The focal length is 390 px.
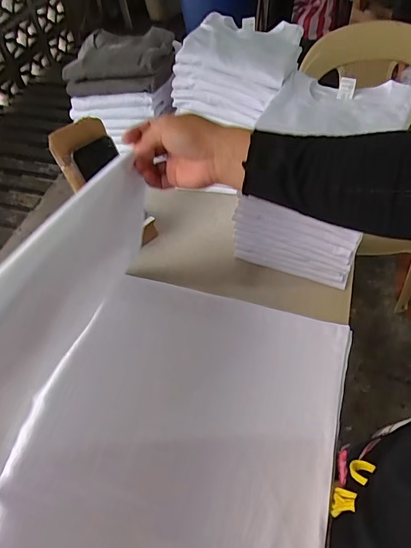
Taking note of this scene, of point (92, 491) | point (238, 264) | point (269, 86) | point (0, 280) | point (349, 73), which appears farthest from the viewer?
point (349, 73)

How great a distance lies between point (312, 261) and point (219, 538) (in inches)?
16.66

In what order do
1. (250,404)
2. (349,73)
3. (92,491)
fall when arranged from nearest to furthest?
1. (92,491)
2. (250,404)
3. (349,73)

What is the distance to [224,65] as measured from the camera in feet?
2.124

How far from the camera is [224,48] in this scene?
26.14 inches

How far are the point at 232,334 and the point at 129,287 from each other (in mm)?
203

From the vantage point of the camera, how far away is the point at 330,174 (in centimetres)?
36.3

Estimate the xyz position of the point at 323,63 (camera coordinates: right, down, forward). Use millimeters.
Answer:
(377, -673, 1239)

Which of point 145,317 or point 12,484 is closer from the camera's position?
point 12,484

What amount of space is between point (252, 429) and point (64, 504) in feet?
0.880

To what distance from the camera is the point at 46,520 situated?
50.0 cm

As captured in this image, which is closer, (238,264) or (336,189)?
(336,189)

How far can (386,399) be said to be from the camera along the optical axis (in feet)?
4.339

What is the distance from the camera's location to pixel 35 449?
0.559 m

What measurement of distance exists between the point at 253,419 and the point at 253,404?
2.2cm

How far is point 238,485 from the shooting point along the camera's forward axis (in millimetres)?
511

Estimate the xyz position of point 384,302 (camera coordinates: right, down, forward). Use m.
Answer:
(0.703, 0.113, 1.523)

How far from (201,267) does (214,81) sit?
334mm

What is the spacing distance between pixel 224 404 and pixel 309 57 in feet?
3.666

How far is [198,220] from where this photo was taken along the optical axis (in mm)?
808

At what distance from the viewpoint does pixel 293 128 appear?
0.604 metres

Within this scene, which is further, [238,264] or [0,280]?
[238,264]

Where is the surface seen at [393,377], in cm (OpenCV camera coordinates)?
(65.8, 36.1, 135.3)
